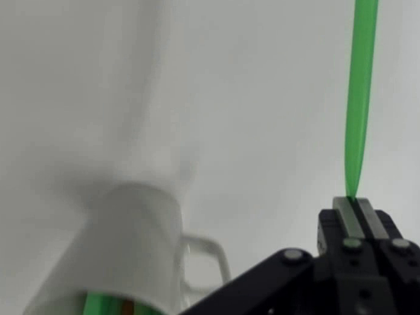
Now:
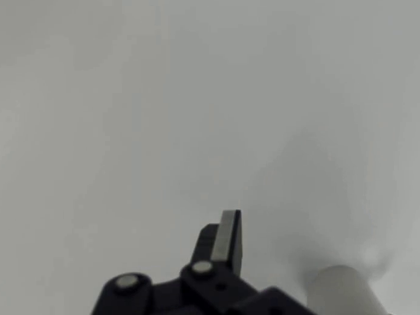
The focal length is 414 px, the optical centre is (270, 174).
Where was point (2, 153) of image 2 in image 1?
out of view
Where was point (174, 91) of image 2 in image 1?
out of view
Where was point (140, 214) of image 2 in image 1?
out of view
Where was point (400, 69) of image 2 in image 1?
out of view
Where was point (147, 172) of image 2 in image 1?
out of view
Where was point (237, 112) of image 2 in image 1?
out of view
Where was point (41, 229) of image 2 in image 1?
out of view
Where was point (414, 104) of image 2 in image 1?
out of view
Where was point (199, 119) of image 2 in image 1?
out of view
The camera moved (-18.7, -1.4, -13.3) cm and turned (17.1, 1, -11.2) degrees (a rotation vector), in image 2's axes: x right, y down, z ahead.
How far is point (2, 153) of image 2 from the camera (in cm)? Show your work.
Match in image 1: out of view, so can't triangulate
Depth by eye ≈ 37.9 cm
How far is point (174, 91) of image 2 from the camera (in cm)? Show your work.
Match in image 1: out of view, so can't triangulate
Depth by eye ≈ 36.1 cm
